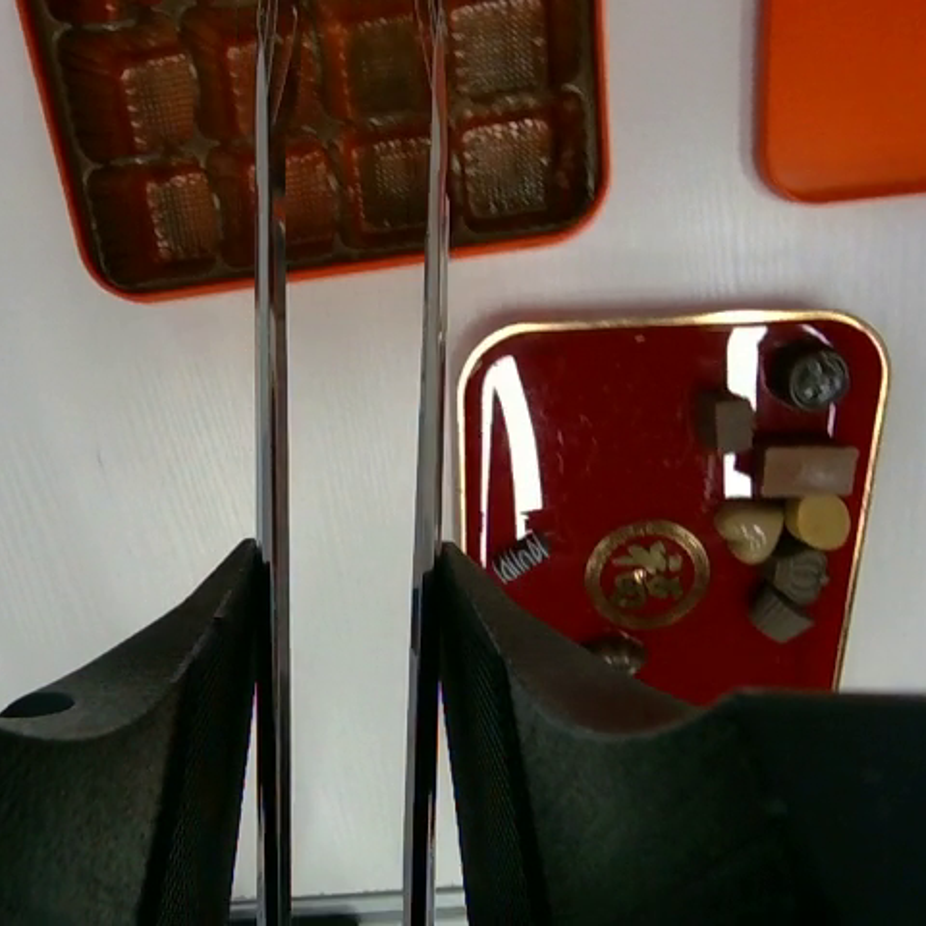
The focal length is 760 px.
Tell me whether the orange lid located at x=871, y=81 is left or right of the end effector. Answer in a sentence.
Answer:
The lateral correction needed for the orange lid located at x=871, y=81 is to the right.
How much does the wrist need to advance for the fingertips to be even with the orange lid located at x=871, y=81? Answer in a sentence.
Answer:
The fingertips would come level with the orange lid located at x=871, y=81 after a forward move of 7.9 inches.
